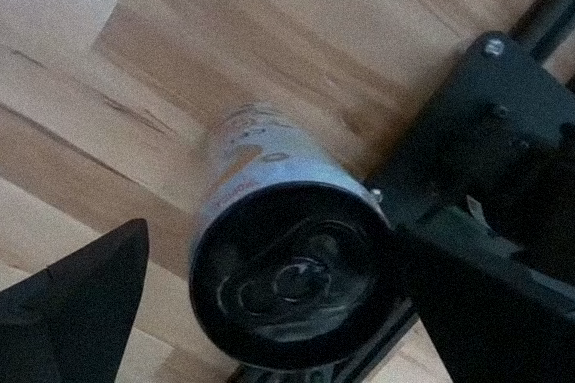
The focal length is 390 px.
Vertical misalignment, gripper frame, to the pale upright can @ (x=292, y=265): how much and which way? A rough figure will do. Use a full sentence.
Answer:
To bring the jaws onto the pale upright can @ (x=292, y=265) vertically in the wrist view, the gripper should travel 4mm down.
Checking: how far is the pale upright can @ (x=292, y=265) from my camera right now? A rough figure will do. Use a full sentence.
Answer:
The depth of the pale upright can @ (x=292, y=265) is 101mm.
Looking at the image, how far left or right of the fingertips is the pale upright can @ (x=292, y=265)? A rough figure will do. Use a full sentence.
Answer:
The lateral move that lines the hand up with the pale upright can @ (x=292, y=265) is 2mm right.
